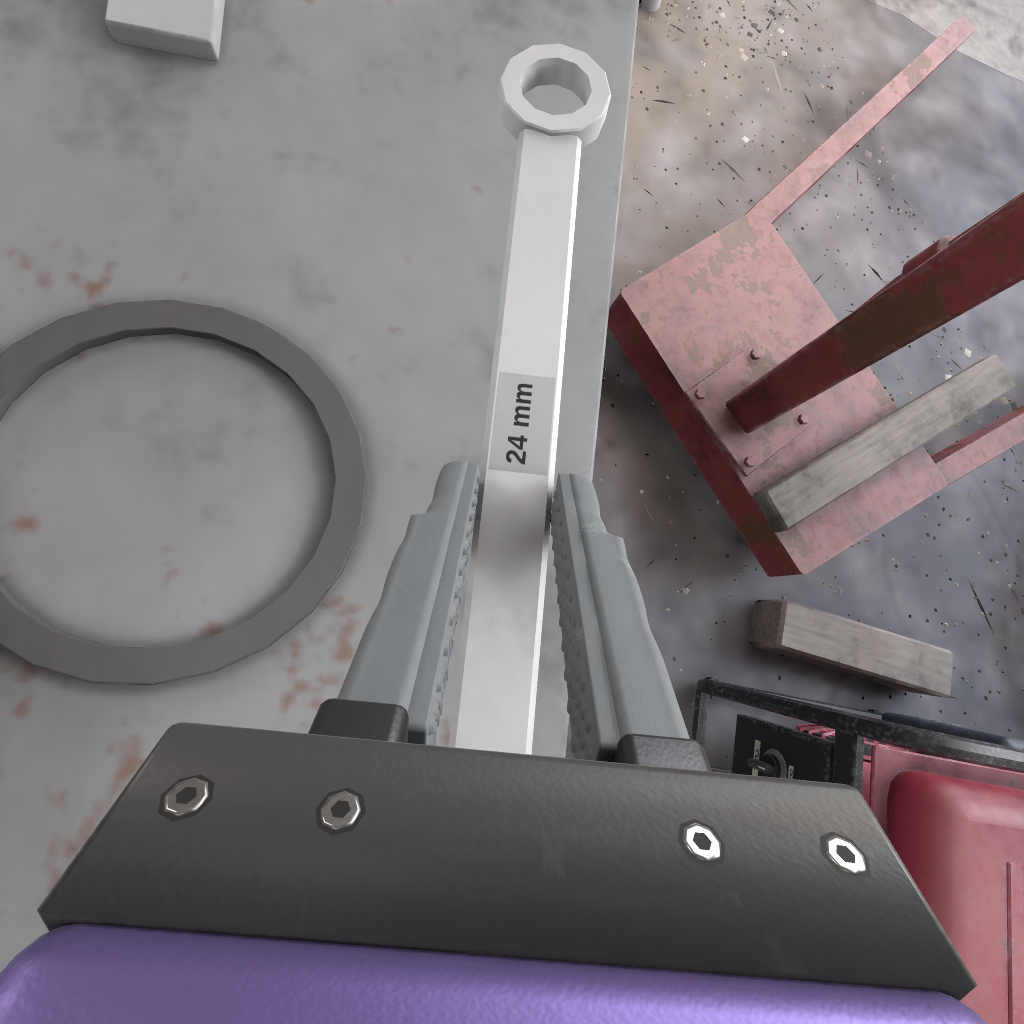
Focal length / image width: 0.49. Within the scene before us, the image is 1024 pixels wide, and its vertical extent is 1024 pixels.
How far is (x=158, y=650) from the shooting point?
0.23 m

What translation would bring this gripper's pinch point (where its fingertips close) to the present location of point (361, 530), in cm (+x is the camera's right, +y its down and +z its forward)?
(-7.5, 1.6, 9.1)

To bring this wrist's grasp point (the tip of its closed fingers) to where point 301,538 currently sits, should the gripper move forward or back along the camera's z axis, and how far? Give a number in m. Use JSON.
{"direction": "forward", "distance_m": 0.085}

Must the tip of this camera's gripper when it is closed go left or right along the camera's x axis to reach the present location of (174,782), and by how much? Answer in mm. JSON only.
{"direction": "left", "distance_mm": 35}

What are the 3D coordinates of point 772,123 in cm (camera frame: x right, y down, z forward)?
(70.5, -105.1, 142.1)

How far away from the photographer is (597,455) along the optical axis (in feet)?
3.74

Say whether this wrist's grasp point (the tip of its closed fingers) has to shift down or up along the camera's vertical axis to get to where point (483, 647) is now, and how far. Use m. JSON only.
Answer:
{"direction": "down", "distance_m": 0.046}

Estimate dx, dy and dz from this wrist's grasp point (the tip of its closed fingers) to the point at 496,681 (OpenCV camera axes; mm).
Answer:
(-6, 56, -15)

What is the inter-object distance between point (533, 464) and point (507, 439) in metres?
0.01

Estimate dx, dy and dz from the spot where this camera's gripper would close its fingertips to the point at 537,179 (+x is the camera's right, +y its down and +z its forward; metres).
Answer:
(0.008, -0.115, 0.024)

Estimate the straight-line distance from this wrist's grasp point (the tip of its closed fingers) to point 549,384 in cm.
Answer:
3.8

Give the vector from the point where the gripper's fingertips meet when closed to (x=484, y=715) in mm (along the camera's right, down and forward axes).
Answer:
(-9, 65, -17)

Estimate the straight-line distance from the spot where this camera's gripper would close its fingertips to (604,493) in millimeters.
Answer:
979

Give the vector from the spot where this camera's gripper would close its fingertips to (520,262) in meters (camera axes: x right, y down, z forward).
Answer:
(0.002, -0.081, 0.016)

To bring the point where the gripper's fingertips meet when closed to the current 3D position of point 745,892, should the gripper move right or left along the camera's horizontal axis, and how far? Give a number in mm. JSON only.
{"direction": "right", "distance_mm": 21}

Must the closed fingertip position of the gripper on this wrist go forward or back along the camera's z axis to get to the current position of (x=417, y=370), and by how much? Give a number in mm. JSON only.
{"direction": "forward", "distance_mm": 112}

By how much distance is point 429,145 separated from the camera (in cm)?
30.6

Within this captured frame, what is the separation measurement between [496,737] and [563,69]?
0.806 feet

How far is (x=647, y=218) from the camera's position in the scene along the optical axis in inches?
50.36
